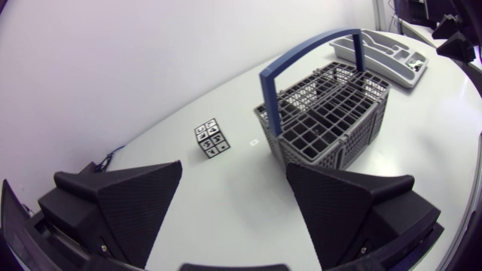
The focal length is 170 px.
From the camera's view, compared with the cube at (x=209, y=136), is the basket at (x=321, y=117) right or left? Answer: Right
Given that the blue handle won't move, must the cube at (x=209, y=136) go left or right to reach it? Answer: Right
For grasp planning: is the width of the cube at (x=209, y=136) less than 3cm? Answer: No
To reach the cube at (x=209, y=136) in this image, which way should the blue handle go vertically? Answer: Down
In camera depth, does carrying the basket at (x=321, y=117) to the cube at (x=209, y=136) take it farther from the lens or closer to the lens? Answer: Farther
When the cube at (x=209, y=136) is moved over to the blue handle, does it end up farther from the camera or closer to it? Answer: Closer
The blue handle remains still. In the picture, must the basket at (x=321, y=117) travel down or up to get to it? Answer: Up
